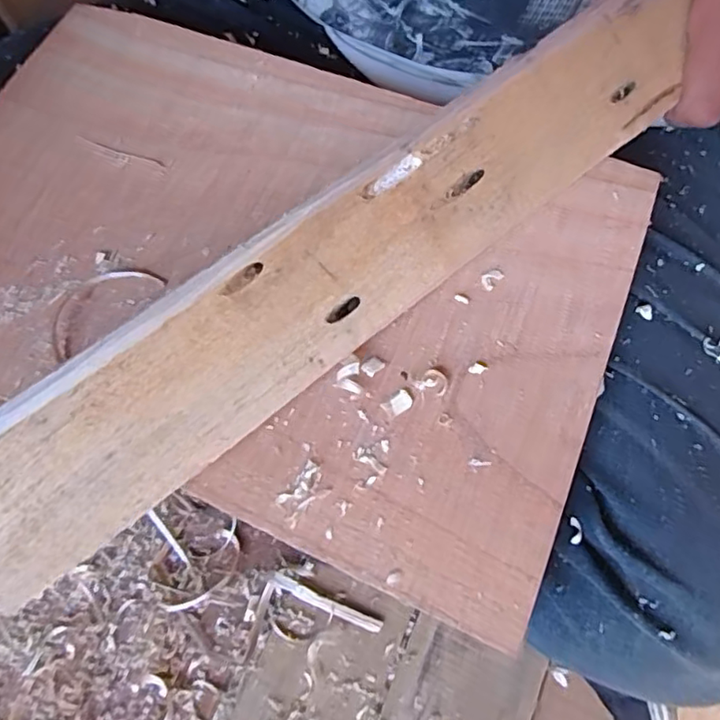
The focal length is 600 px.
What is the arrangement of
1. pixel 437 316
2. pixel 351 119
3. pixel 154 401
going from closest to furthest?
1. pixel 154 401
2. pixel 437 316
3. pixel 351 119

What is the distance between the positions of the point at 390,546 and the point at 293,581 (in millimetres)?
236

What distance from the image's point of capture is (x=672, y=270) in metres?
0.272

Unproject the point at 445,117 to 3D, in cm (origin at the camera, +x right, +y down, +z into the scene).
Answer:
(3.5, -9.7, 22.5)

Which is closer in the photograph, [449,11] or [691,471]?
[691,471]

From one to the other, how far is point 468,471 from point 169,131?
0.213 m

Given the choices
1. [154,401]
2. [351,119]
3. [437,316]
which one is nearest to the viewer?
[154,401]

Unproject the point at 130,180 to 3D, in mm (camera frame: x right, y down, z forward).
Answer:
(-109, -88, 285)

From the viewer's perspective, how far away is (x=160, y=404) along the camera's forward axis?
22.0 centimetres

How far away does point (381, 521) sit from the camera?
227mm

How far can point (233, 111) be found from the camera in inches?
11.36

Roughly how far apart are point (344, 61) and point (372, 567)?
11.37 inches

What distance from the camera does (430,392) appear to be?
9.38 inches

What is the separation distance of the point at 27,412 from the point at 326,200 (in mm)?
124

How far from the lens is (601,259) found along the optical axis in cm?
24.5

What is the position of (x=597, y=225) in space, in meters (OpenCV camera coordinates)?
(0.106, -0.061, 0.251)

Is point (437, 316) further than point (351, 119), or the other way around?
point (351, 119)

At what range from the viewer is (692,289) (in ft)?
0.877

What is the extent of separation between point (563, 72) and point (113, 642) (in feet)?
1.470

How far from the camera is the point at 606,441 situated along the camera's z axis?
0.806 ft

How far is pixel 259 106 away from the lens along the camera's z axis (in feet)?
0.942

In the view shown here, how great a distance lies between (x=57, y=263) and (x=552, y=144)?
0.225 meters
